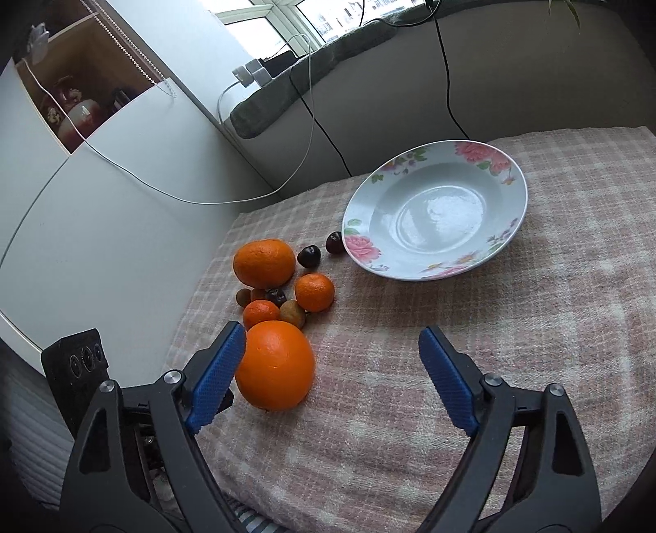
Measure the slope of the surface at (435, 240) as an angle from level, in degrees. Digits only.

3

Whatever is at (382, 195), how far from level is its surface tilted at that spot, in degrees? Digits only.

35

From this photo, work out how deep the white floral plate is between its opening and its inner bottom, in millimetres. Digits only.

29

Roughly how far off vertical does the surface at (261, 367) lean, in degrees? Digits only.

59

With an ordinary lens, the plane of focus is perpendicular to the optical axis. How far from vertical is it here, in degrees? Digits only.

39

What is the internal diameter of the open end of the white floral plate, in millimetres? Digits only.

166

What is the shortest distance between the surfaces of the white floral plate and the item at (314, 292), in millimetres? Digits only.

30

